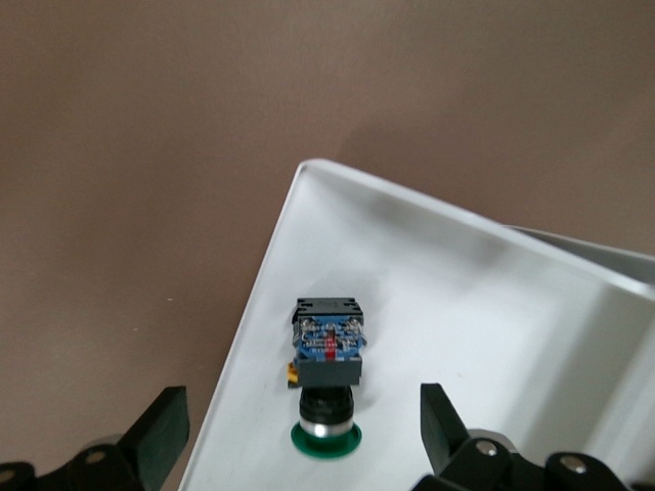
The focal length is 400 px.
closest to cam between the spot at (436, 266) and the button at (328, 384)? -> the button at (328, 384)
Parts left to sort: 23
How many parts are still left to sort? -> 23 parts.
Who's closer to the camera, the spot at (50, 452) or the spot at (478, 465)? -> the spot at (478, 465)
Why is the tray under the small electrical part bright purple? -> It's actually white.
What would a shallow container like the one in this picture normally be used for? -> Holding or sorting small items.
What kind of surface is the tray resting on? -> It's resting on a plain, smooth-looking brown surface.
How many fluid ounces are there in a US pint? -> There are 16 US fluid ounces in one US pint.
